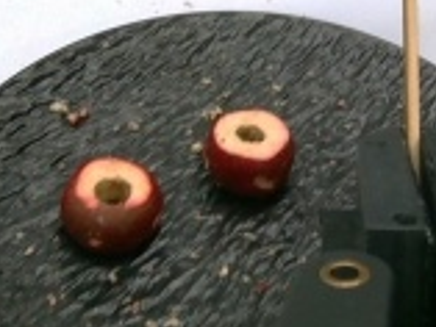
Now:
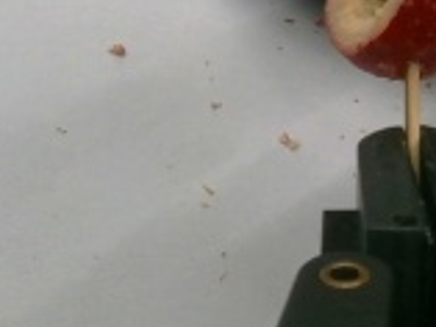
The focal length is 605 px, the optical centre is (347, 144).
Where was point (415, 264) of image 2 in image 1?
on the gripper
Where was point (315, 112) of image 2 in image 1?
out of view
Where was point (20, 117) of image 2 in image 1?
out of view
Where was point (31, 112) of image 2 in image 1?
out of view
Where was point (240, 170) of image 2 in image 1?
out of view
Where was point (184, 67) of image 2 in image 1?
out of view
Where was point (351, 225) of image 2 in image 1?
on the gripper
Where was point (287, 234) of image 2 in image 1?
out of view
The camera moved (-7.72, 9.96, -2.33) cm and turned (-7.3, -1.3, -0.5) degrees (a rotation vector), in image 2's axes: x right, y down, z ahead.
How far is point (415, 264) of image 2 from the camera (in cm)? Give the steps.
In image 1: it moves with the camera, so can't triangulate
Depth by eye ~ 7.8 cm
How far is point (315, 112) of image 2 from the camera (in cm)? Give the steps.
In image 1: out of view, so can't triangulate
Depth by eye ~ 16.4 cm
